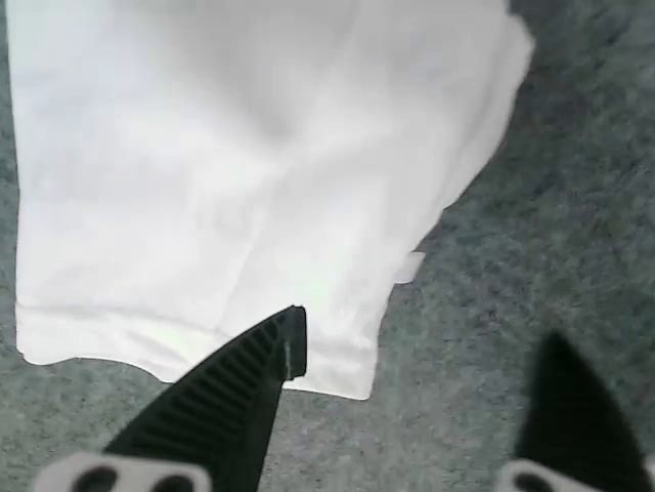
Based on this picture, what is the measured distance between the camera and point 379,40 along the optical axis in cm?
15.3

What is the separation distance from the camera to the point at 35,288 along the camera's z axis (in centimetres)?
20.0

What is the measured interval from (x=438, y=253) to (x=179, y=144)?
109 millimetres

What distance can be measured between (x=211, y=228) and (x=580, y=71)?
145 mm

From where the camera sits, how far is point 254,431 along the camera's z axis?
0.092 m

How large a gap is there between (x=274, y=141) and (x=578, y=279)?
0.134 m

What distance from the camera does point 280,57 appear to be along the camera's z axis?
156mm

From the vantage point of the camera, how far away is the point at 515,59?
6.13 inches

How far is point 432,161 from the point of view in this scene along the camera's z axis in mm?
171

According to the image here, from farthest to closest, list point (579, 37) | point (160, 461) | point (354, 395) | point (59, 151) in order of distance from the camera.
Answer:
point (354, 395), point (59, 151), point (579, 37), point (160, 461)

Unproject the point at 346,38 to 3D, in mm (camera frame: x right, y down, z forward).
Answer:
(3, -69, 153)

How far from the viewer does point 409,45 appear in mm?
154

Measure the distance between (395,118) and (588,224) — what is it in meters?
0.087

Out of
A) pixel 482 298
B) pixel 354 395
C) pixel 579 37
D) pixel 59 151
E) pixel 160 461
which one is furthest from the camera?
pixel 354 395

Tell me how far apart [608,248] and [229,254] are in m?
0.152

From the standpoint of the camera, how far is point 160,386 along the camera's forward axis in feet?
0.734

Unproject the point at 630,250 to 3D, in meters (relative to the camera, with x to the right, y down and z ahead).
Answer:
(0.116, 0.002, 0.184)

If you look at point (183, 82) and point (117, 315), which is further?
point (117, 315)

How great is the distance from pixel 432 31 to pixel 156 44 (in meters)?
0.092

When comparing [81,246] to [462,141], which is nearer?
[462,141]

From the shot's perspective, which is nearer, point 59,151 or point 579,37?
point 579,37

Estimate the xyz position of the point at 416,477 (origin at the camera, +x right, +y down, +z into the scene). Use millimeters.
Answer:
(42, 122, 246)

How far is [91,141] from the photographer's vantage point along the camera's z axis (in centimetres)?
17.1
